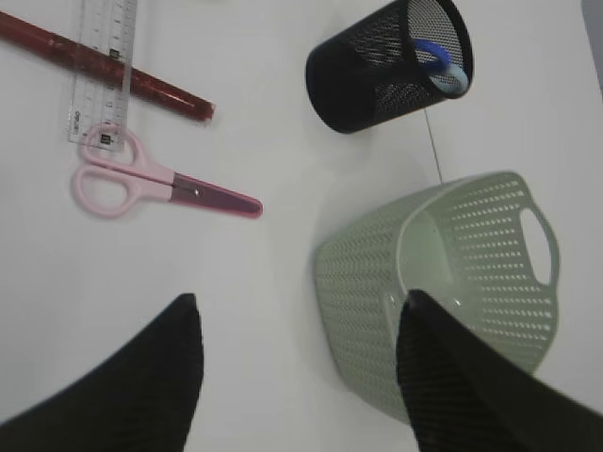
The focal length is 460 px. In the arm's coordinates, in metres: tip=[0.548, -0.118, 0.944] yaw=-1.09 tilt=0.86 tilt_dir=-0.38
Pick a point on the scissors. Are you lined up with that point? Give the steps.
Scissors: pixel (155, 185)
Where the gripper would land, going straight down: (81, 278)
Error right in the image ≈ 0.039 m
Error up in the image ≈ 0.053 m
Image right, in the arm's axes = (cos(yaw), sin(yaw)) = (cos(-1.09), sin(-1.09)) = (0.462, -0.887)
Image up, in the arm's axes = (-sin(yaw), cos(yaw)) = (0.887, 0.462)
Move = error right × image right + error up × image up = 0.039 × (0.462, -0.887) + 0.053 × (0.887, 0.462) = (0.065, -0.010) m
Goal = tip + move = (0.548, -0.118) + (0.065, -0.010) = (0.613, -0.128) m
Distance to move = √(0.065² + (-0.010)²) = 0.066 m
Lined up (within 0.02 m)? 0.066 ≥ 0.02, so no
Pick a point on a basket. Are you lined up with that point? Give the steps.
Basket: pixel (443, 282)
Where the gripper would land, going straight down: (81, 278)
Error right in the image ≈ 0.332 m
Error up in the image ≈ -0.019 m
Image right, in the arm's axes = (cos(yaw), sin(yaw)) = (cos(-1.09), sin(-1.09)) = (0.462, -0.887)
Image up, in the arm's axes = (-sin(yaw), cos(yaw)) = (0.887, 0.462)
Move = error right × image right + error up × image up = 0.332 × (0.462, -0.887) + (-0.019) × (0.887, 0.462) = (0.137, -0.303) m
Goal = tip + move = (0.548, -0.118) + (0.137, -0.303) = (0.685, -0.421) m
Distance to move = √(0.137² + (-0.303)²) = 0.333 m
Lined up (within 0.02 m)? 0.333 ≥ 0.02, so no
